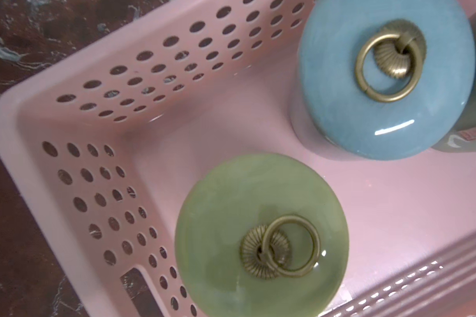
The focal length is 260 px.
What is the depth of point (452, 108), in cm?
11.6
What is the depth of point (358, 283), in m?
0.212
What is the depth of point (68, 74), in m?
0.118
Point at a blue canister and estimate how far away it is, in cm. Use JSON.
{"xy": [386, 44], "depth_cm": 10.4}
